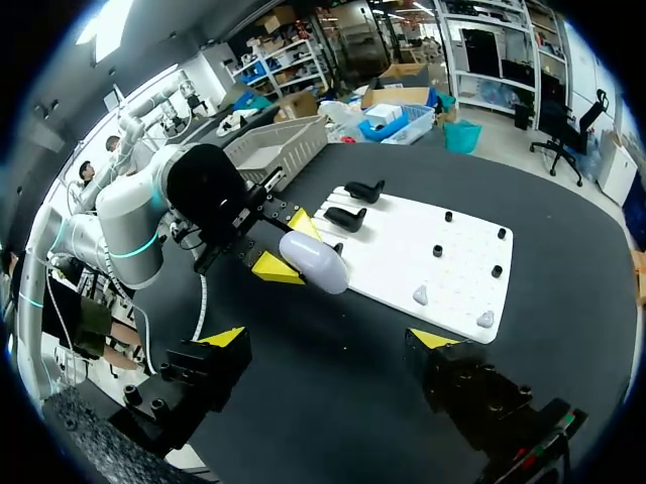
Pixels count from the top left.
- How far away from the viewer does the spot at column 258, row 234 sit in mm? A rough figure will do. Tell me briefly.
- The camera is 380 mm from the spot at column 258, row 234.
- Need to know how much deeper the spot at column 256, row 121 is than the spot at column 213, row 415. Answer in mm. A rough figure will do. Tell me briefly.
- The spot at column 256, row 121 is farther by 928 mm.
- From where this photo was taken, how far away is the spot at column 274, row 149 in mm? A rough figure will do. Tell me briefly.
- I'd estimate 617 mm.
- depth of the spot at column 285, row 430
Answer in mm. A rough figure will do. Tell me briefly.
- It's about 178 mm away.
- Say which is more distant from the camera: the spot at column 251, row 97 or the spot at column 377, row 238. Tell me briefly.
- The spot at column 251, row 97.
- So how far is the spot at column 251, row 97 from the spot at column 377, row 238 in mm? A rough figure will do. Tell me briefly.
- Around 3478 mm.
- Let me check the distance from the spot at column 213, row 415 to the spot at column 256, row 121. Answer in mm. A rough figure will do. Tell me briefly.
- Looks like 1460 mm.
